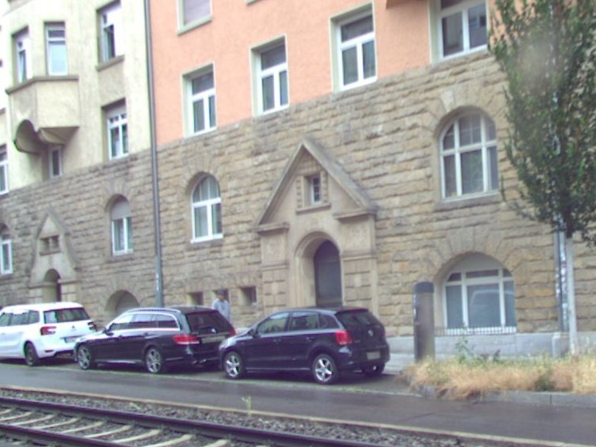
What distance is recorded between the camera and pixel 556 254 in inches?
646

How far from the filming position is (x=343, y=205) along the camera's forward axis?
2053cm

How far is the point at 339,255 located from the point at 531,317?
5.80 metres

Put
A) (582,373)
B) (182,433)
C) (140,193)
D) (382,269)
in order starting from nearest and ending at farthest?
(182,433), (582,373), (382,269), (140,193)

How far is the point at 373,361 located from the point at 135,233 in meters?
14.0

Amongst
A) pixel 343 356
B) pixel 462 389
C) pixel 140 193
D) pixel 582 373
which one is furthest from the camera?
pixel 140 193

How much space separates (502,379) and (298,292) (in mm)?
10059

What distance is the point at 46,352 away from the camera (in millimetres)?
21503

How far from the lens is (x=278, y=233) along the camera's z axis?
71.8ft

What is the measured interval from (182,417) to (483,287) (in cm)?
952

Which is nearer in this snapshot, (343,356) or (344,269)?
(343,356)

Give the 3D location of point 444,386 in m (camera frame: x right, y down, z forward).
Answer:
(2.39, 2.58, 12.72)

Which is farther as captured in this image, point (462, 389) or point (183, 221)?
point (183, 221)

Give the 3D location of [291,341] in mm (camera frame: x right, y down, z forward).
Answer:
(-104, 2229, 15314)

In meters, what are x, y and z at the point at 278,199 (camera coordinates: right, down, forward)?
(-0.52, -0.62, 21.98)

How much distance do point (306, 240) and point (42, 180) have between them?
14201mm

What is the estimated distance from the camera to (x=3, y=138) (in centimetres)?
3362

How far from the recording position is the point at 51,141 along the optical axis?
29.9 m

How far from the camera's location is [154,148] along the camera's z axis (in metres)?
26.3

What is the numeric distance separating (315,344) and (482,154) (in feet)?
20.5

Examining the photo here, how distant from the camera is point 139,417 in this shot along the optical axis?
11.4m

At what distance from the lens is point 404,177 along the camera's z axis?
1933cm

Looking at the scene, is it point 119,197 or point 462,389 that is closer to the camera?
point 462,389
